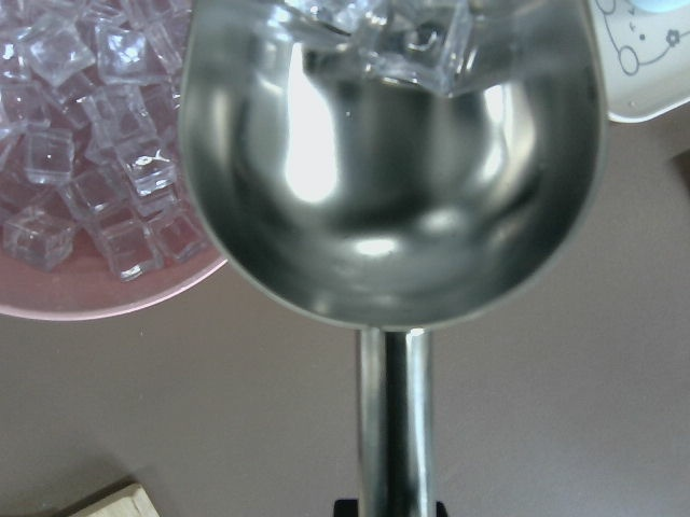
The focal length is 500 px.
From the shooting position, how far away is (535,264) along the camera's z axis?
12.3cm

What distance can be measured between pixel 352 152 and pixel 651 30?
28.7 cm

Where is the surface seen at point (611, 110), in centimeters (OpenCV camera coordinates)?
(16.5, -9.1, 30.9)

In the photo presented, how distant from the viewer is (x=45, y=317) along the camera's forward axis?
20.1cm

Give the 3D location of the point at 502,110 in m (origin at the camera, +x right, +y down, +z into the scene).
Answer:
(0.040, -0.037, 0.127)

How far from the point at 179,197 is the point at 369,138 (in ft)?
0.490

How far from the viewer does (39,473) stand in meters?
0.300

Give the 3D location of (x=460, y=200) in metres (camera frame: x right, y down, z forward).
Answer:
(0.029, -0.014, 0.127)

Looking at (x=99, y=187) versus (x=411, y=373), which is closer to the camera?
(x=411, y=373)

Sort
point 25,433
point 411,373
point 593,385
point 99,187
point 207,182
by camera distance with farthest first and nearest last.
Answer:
1. point 593,385
2. point 25,433
3. point 99,187
4. point 207,182
5. point 411,373

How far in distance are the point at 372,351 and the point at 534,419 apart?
10.61 inches

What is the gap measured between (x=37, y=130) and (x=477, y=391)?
0.933ft

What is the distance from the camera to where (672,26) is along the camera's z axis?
31.1 cm

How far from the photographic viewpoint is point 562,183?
123 millimetres

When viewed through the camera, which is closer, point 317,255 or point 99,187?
point 317,255

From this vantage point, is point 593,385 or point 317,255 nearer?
point 317,255

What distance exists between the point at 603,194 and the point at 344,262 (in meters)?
0.259

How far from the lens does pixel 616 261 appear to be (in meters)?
0.324

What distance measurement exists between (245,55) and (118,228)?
0.492ft

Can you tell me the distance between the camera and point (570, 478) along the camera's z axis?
1.082 ft

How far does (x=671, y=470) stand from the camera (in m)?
0.336

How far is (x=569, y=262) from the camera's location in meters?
0.321

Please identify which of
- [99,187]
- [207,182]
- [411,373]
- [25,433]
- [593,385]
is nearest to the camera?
[411,373]
